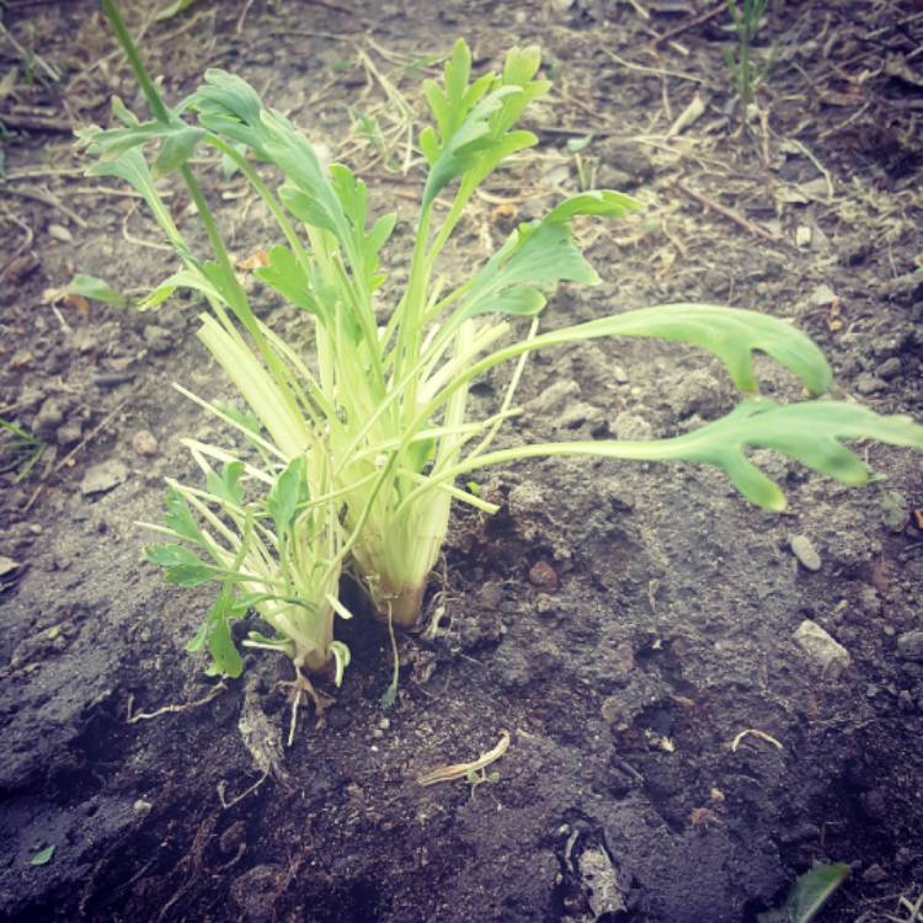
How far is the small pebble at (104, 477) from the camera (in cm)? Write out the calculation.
Opposite edges: (80, 489), (126, 465)
Real size ≈ 2.3 cm
Size in the image = √((126 − 80)² + (489 − 465)²) = 52 px
Focal length ≈ 910 px
Distance from the camera = focal length × real size / size in the image = 910 × 2.3 / 52 = 40.2 cm
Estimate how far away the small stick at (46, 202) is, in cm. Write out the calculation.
Opposite edges: (0, 185), (87, 222)
Real size ≈ 5.2 cm
Size in the image = √((87 − 0)² + (222 − 185)²) = 95 px
Distance from the camera = focal length × real size / size in the image = 910 × 5.2 / 95 = 49.8 cm
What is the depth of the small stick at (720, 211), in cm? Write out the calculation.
Opposite edges: (674, 183), (777, 242)
Real size ≈ 6.0 cm
Size in the image = √((777 − 674)² + (242 − 183)²) = 119 px
Distance from the camera = focal length × real size / size in the image = 910 × 6.0 / 119 = 45.9 cm
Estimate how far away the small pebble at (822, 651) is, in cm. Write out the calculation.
Opposite edges: (797, 627), (845, 670)
Real size ≈ 2.3 cm
Size in the image = √((845 − 797)² + (670 − 627)²) = 64 px
Distance from the camera = focal length × real size / size in the image = 910 × 2.3 / 64 = 32.7 cm
